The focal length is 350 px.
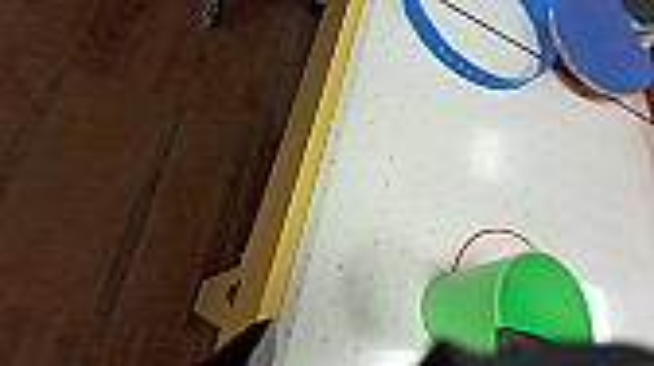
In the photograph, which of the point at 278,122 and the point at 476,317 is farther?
the point at 278,122

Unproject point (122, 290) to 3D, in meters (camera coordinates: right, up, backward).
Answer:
(-0.495, -0.260, -0.856)

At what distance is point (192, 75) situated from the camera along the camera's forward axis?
1.074 metres

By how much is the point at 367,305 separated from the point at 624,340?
282 millimetres

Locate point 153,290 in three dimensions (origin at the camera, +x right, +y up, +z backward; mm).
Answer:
(-430, -266, -878)

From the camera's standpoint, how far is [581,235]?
370 millimetres

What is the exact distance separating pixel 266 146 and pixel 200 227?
0.313 m

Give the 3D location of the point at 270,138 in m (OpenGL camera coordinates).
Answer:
(-0.175, 0.140, -1.101)

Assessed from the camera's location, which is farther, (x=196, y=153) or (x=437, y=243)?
(x=196, y=153)

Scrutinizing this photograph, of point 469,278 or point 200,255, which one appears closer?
point 469,278

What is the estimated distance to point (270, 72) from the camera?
116.9 centimetres

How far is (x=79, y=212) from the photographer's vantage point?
87.1 cm

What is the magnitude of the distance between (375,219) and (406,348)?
9.9 centimetres

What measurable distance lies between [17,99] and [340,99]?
3.280ft

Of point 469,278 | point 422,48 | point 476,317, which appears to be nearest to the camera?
point 476,317

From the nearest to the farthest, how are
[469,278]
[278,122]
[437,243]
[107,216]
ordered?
[469,278] < [437,243] < [107,216] < [278,122]

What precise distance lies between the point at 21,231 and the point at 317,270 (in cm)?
90.5

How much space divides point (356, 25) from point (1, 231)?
95.1 cm

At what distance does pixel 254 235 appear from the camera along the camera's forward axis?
1.130ft

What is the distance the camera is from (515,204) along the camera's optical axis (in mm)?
350

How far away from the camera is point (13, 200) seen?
83.4 centimetres

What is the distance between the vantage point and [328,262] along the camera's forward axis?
10.37 inches

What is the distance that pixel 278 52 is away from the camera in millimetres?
1201
